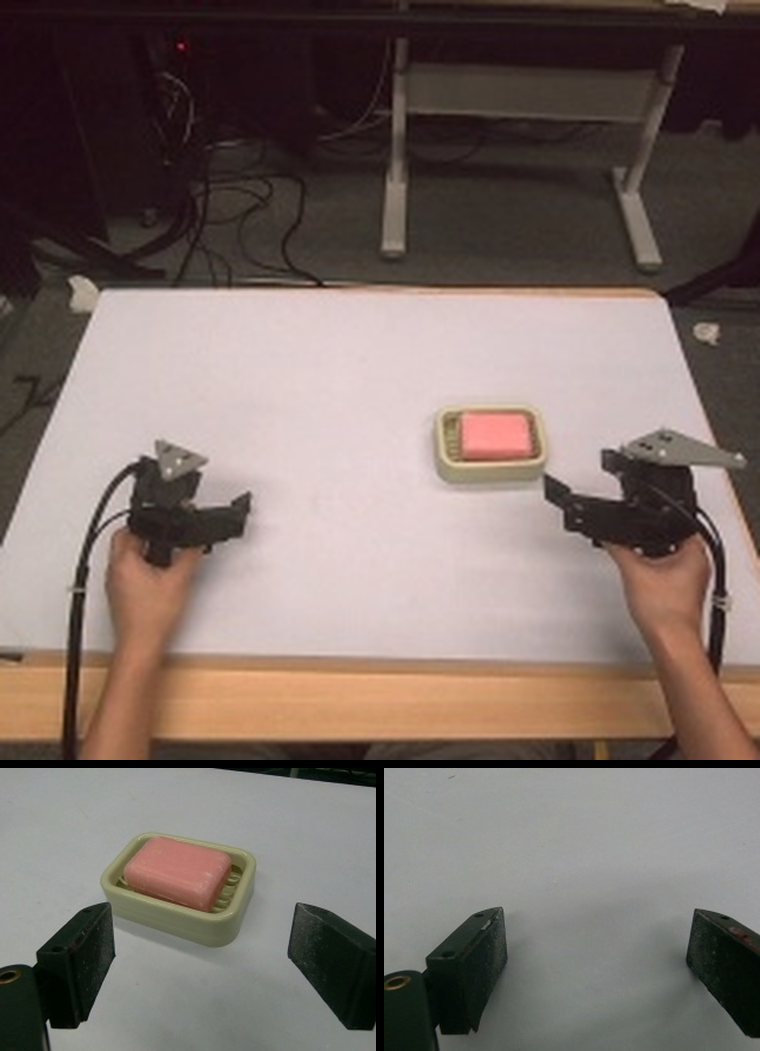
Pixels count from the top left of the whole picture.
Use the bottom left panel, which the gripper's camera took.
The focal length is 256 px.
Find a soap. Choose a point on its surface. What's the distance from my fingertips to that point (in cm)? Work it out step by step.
Where the fingertips would meet: at (201, 924), depth ≈ 11.2 cm
Soap: at (179, 872), depth ≈ 19.7 cm
Ahead = object depth - fingertip depth = 19.7 - 11.2 = 8.5 cm
Right of the fingertips ≈ -1.0 cm
Down from the fingertips ≈ -3.5 cm
Total distance = √(ahead² + right² + down²) = √(8.5² + (-1.0)² + (-3.5)²) = 9.2 cm
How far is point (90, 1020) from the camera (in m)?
0.178
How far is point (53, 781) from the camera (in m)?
0.428
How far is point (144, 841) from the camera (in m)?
0.253
